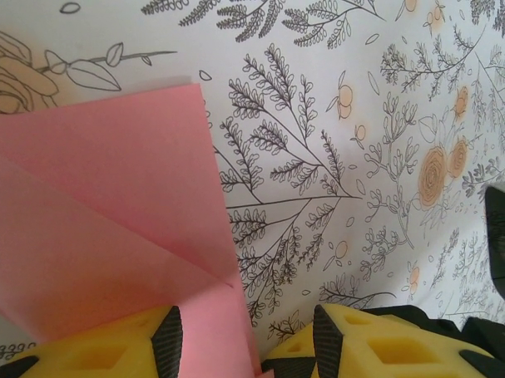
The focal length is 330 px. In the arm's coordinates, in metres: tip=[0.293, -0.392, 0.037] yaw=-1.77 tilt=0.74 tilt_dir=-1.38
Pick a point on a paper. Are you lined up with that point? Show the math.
Paper: pixel (73, 230)
Going straight down, the gripper lands at: (220, 300)
Gap right in the image ≈ -0.039 m
Gap up in the image ≈ 0.032 m
Image right, in the arm's axes = (cos(yaw), sin(yaw)) = (cos(-1.77), sin(-1.77)) = (-0.198, -0.980)
Image up, in the arm's axes = (-sin(yaw), cos(yaw)) = (0.980, -0.198)
Move = gap right * image right + gap up * image up = -0.039 * (-0.198, -0.980) + 0.032 * (0.980, -0.198) = (0.039, 0.032) m
New position = tip + move = (0.293, -0.392) + (0.039, 0.032) = (0.332, -0.360) m
Distance to move = sqrt(0.039^2 + 0.032^2) = 0.050 m
Lined up (within 0.02 m)? 0.050 >= 0.02, so no
